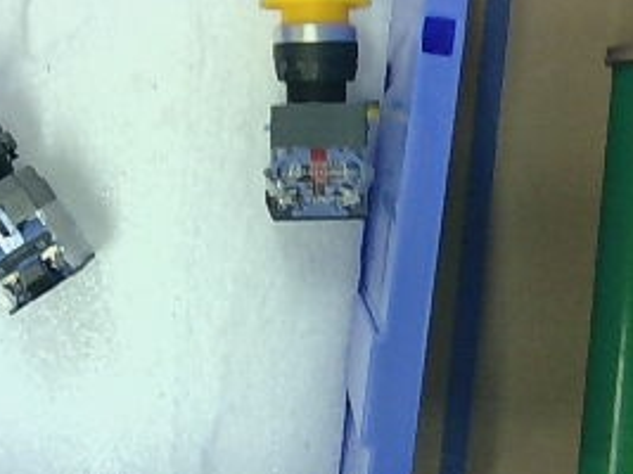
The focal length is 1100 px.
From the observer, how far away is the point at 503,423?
42.8 centimetres

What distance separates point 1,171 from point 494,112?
18.6cm

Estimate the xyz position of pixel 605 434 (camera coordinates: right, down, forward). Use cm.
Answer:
(9.4, 6.4, 36.0)

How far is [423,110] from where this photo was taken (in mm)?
289

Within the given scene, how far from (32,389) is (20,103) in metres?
0.105

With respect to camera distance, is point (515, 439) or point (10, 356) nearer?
point (10, 356)

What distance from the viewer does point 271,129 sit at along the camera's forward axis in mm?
366

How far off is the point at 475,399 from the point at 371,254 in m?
0.096

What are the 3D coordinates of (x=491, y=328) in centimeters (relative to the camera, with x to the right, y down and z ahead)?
(6.8, 3.5, 42.7)

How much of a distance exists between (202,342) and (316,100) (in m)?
0.098

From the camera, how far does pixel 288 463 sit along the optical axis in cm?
39.8

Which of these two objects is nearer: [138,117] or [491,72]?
[138,117]

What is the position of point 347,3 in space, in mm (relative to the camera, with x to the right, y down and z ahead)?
(10, -79, 371)

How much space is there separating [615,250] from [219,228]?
0.137 meters

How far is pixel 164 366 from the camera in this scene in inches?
15.64

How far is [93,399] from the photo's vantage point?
397 millimetres

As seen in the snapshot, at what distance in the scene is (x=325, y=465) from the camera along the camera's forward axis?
39.9cm

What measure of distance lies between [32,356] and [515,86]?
20.9 centimetres

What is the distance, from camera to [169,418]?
0.398m

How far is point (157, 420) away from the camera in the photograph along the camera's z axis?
0.398m
